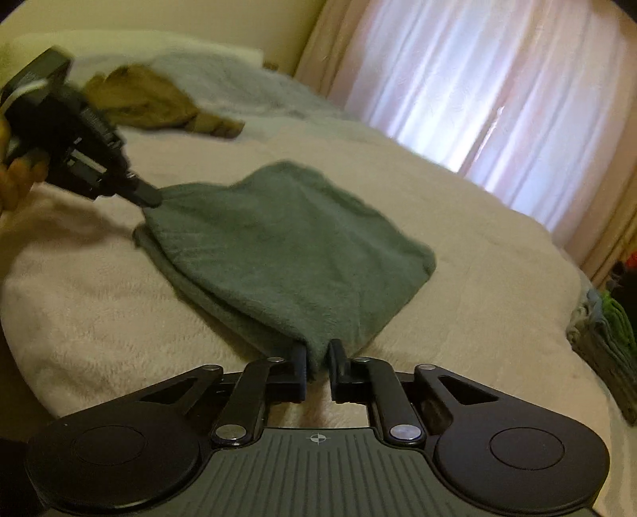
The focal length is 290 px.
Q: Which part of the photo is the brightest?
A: The curtained window at the upper right.
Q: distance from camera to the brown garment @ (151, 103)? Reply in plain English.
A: 0.490m.
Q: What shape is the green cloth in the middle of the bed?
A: It is folded into a roughly square shape with rounded corners.
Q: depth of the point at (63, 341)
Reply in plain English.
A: Depth: 0.117m.
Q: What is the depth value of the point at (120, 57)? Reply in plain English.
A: The depth is 0.544m.
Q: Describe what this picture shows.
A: Black gripper jaws are at a folded green cloth on a bed with a cream cover, while another black gripper reaches in from the left and light comes through a curtained window.
